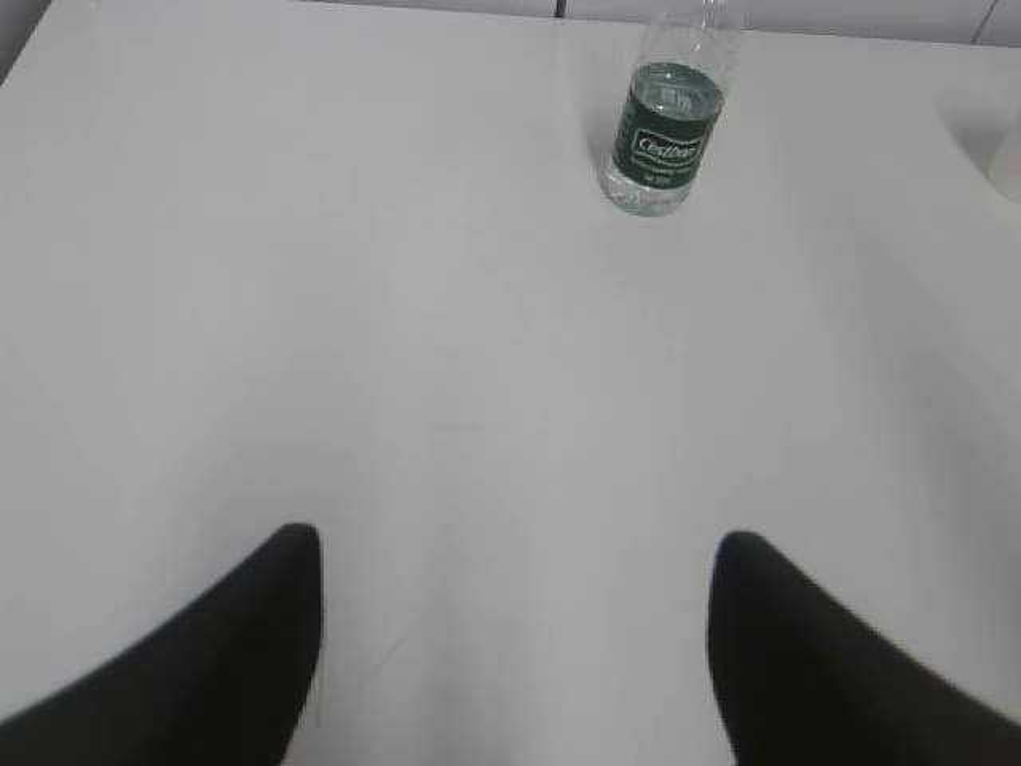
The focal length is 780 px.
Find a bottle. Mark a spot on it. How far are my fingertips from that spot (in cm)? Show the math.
Where the fingertips would meet: pixel (525, 563), depth ≈ 12.0 cm
Bottle: pixel (689, 47), depth ≈ 44.4 cm
Ahead = object depth − fingertip depth = 44.4 − 12.0 = 32.4 cm
Right of the fingertips ≈ 9.8 cm
Down from the fingertips ≈ -20.6 cm
Total distance = √(ahead² + right² + down²) = √(32.4² + 9.8² + (-20.6)²) = 39.6 cm
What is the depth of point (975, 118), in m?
0.631
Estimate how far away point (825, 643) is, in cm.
8.6
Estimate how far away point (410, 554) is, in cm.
36.1
